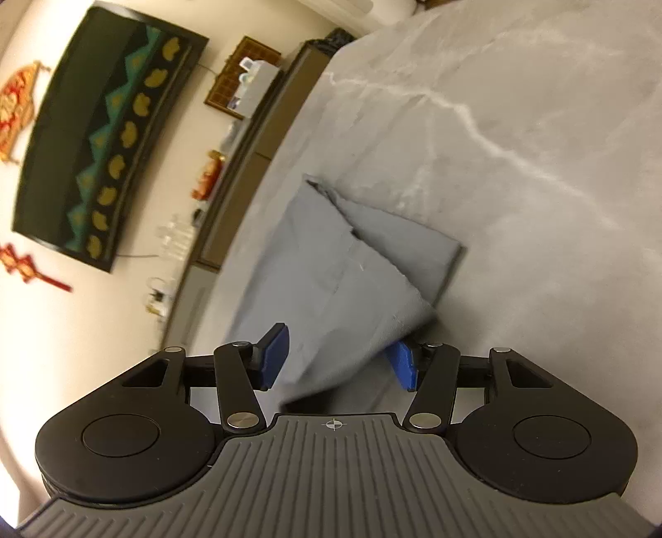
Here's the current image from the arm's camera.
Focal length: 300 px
- Report the depth value at the table located at column 538, row 145.
(1) 8 cm
(2) 6 cm
(3) 12 cm
- 3
- Depth ordering question: the spot at pixel column 178, row 65 in front of the spot at pixel column 276, row 58 relative to the camera?
(1) Yes
(2) No
- 1
- What is the Euclidean distance between the spot at pixel column 276, row 58 and the spot at pixel column 540, row 342?
(1) 275 cm
(2) 181 cm
(3) 119 cm
- 2
- distance from camera to the black hanging located at column 104, row 124?
(1) 54 cm
(2) 246 cm
(3) 26 cm
(4) 116 cm
- 4
